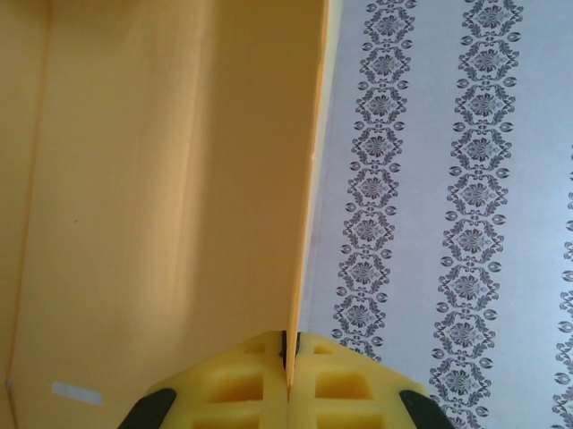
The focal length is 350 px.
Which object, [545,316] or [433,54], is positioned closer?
[545,316]

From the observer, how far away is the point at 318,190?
1.658 ft

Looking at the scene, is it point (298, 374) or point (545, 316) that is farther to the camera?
point (545, 316)

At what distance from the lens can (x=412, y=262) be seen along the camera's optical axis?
471 mm

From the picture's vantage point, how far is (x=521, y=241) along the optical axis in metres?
0.43

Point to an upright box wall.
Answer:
(161, 179)

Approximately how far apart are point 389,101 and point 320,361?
0.49 meters

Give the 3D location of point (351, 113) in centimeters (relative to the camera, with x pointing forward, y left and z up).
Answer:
(51.3, -9.4, 15.4)

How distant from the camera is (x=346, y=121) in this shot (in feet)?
1.69

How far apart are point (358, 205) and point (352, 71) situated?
0.20 meters

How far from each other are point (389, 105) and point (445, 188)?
0.14 meters

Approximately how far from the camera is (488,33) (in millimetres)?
462

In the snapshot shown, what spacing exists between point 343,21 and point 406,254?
0.36 m

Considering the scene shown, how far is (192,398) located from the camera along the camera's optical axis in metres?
0.06

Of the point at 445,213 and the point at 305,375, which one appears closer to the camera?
the point at 305,375

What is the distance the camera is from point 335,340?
49.4 cm

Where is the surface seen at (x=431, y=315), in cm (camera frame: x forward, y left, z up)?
(45.8, -18.9, -12.8)

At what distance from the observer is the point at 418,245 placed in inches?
18.50
